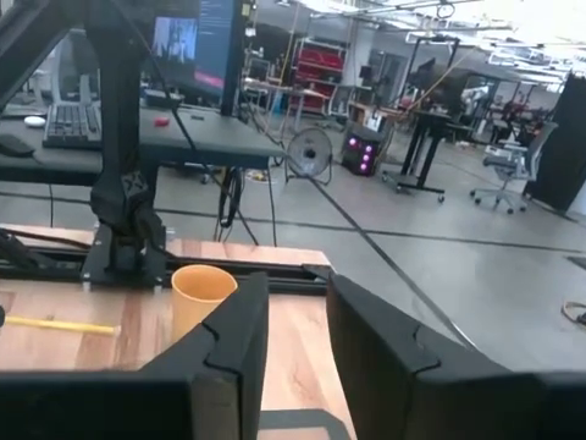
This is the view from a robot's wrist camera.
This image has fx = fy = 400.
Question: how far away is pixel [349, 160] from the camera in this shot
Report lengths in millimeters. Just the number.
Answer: 5184

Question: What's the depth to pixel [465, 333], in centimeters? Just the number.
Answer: 232.9

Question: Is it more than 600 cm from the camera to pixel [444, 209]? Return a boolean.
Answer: false

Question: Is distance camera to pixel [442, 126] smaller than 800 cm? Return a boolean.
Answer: true

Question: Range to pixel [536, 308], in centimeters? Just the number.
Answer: 282.3

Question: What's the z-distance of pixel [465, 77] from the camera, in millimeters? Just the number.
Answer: 4407

